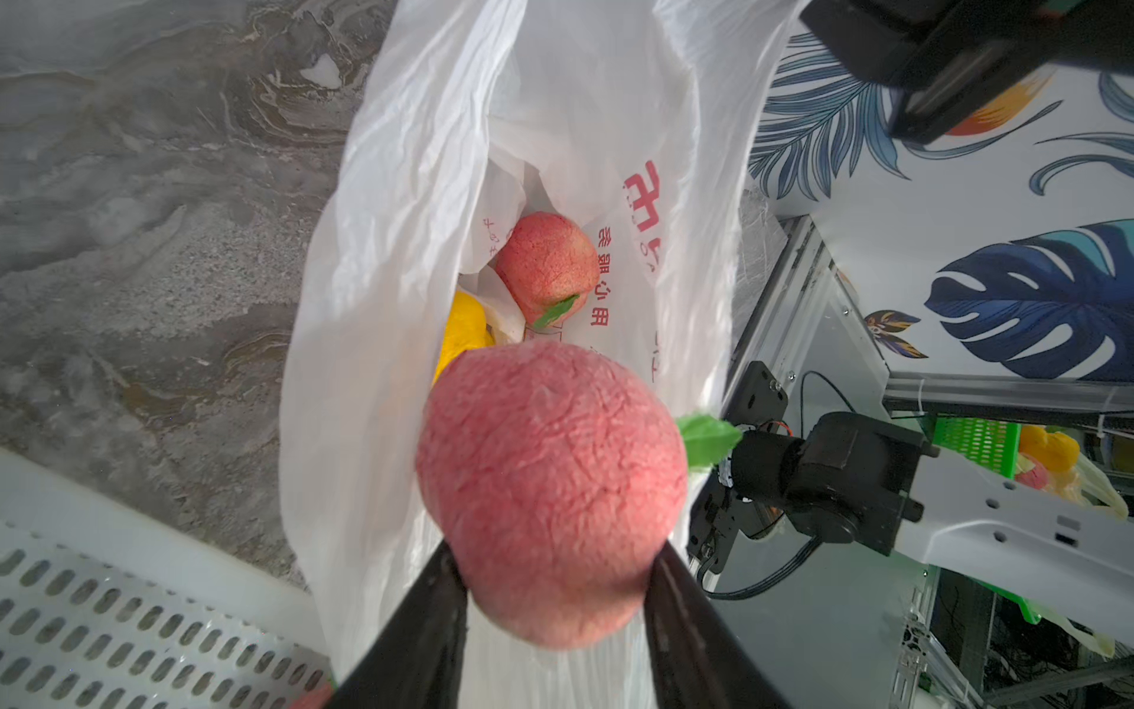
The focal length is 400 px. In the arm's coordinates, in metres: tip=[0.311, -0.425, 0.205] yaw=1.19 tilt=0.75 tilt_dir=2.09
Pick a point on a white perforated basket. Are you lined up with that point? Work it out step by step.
White perforated basket: pixel (139, 621)
Going straight down, the gripper lands at: (559, 559)
Offset right in the image ≈ -0.123 m
Offset up in the image ≈ -0.070 m
Image right, in the arm's axes = (cos(yaw), sin(yaw)) = (cos(1.19), sin(1.19)) = (0.372, 0.928)
Image up, in the arm's axes = (-sin(yaw), cos(yaw)) = (-0.928, 0.372)
Move = offset right * image right + offset up * image up = -0.123 * (0.372, 0.928) + (-0.070) * (-0.928, 0.372) = (0.019, -0.140) m
New position = tip + move = (0.311, -0.425) + (0.019, -0.140) = (0.330, -0.565) m
Distance to move = sqrt(0.019^2 + (-0.140)^2) = 0.141 m
Lined up (within 0.02 m)? 0.141 >= 0.02, so no
